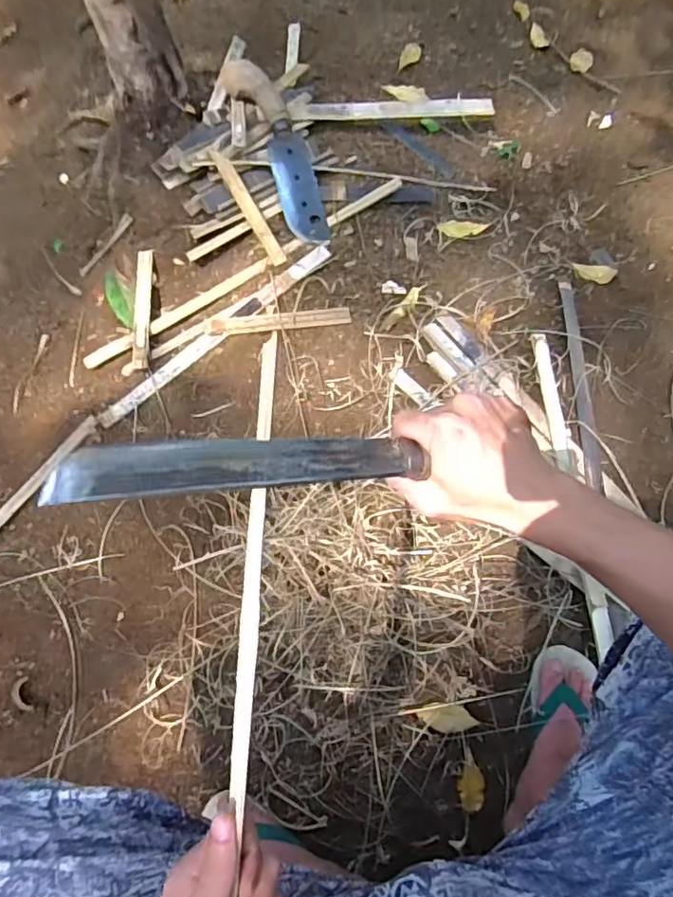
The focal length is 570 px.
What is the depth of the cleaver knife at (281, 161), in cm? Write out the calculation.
Edges: (236, 58), (325, 244)
Actual size across the view ≈ 37.5 cm
Size in the image = sqrt((325 - 236)^2 + (244 - 58)^2) = 206 px
Depth = focal length * actual size / size in the image = 570 * 37.5 / 206 = 103.8 cm
